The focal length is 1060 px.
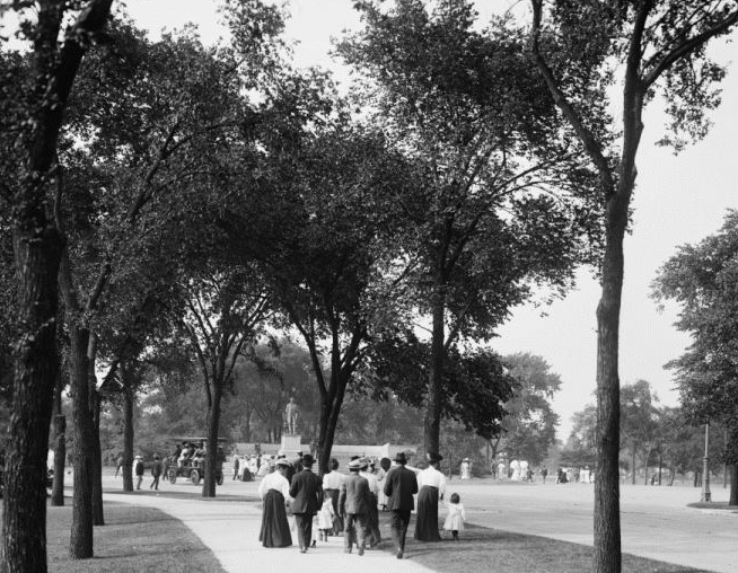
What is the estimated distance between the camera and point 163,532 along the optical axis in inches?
884

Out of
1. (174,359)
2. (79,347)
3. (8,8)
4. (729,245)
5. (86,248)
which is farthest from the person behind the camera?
(729,245)

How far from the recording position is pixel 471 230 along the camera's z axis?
80.4 feet

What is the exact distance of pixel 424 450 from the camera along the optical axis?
23932 mm

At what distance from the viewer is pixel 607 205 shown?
15587mm

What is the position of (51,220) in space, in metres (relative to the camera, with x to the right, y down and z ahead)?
(-2.83, -0.59, 9.57)

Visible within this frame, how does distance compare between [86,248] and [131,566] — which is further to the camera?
[86,248]

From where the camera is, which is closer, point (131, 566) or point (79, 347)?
point (131, 566)

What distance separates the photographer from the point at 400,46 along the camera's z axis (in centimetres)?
2408

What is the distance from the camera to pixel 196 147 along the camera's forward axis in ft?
61.2

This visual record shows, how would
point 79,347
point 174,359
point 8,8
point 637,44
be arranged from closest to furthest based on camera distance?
point 8,8 < point 637,44 < point 79,347 < point 174,359

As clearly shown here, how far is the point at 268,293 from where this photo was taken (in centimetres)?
3233

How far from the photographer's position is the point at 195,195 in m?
19.6

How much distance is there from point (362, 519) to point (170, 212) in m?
6.50

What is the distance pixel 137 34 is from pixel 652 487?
59.5m

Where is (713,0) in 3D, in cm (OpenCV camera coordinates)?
(521, -433, 1582)

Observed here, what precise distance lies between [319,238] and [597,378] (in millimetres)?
14165

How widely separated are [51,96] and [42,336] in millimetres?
2039

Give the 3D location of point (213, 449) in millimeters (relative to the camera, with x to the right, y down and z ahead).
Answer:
(-5860, 6173, 40278)

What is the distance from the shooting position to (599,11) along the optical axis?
16676mm

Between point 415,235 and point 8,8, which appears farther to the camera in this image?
point 415,235

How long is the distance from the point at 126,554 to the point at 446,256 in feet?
34.3

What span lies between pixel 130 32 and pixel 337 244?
32.5 ft
